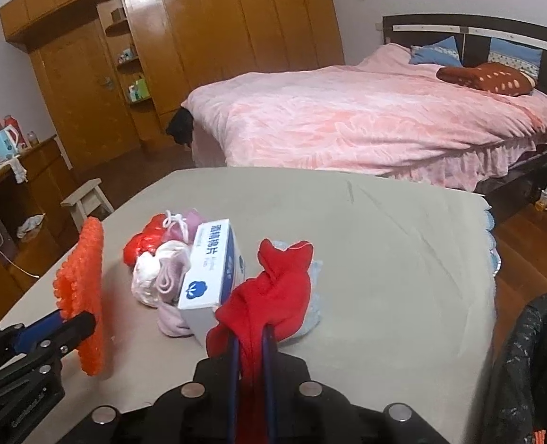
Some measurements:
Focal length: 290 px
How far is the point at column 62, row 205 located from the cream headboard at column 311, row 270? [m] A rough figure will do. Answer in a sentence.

I don't see the cream headboard anywhere in the frame.

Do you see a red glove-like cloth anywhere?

yep

